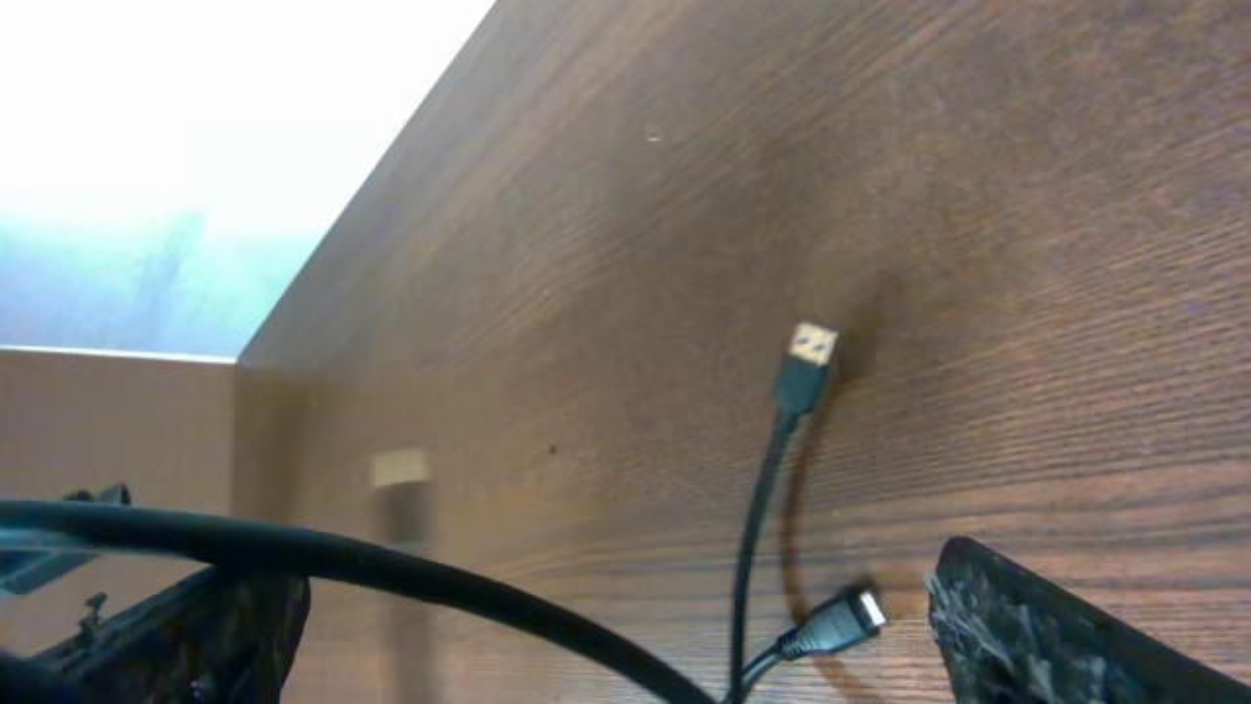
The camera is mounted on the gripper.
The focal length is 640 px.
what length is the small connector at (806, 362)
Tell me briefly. Estimated 0.032 meters.
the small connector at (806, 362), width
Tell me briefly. Around 0.016 meters, I'd say.
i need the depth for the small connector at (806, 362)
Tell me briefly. Somewhere near 0.227 meters.
